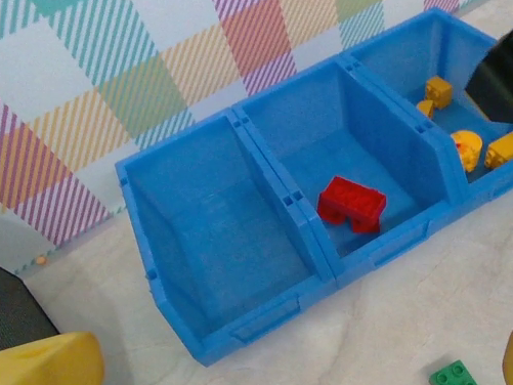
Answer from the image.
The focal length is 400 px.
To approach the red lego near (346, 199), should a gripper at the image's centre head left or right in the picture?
right

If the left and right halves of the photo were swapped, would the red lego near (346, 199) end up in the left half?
yes

